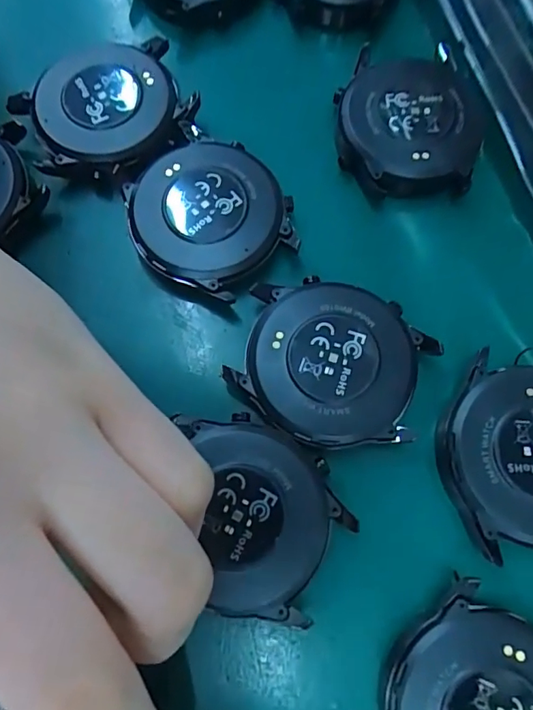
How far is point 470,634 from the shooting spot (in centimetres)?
11.4

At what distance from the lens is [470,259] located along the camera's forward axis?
0.509ft

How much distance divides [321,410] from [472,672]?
0.07 m

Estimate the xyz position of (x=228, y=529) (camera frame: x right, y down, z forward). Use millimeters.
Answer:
(-9, 42, 119)

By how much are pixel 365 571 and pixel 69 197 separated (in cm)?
13.9

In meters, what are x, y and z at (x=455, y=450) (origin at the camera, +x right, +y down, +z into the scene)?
(0.048, 0.024, 0.126)

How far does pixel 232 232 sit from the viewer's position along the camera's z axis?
139 mm

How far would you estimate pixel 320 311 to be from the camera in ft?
0.44

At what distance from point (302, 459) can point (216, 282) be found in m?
0.05

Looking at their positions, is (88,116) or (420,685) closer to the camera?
(420,685)

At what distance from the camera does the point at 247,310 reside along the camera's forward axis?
0.14 metres

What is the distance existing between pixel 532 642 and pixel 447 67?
16.0cm

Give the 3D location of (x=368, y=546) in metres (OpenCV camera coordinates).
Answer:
(0.026, 0.049, 0.129)

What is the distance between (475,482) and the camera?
4.83 inches

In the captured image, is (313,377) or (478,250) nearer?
(313,377)

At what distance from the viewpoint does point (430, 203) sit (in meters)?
0.16

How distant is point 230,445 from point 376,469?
0.126 ft

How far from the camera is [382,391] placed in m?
0.13

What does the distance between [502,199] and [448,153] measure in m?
0.02

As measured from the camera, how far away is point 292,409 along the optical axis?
0.417 ft

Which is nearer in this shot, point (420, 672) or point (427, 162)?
point (420, 672)
